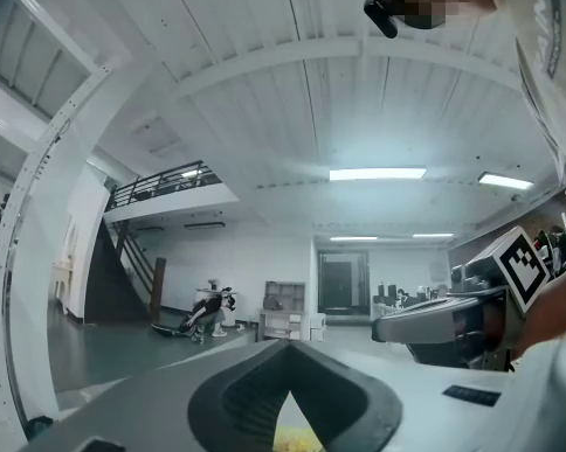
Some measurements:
Between the point at <146, 167> and the point at <414, 318>, which is nearer the lens?
(a) the point at <414, 318>
(b) the point at <146, 167>
-> a
What's the range from the camera to the point at <292, 229>?
(a) 36 ft
(b) 9 ft
(c) 22 ft
(d) 14 ft
-> d
What's the distance from my viewpoint to the point at <187, 265>?
(a) 10 ft
(b) 22 ft
(c) 15 ft
-> c
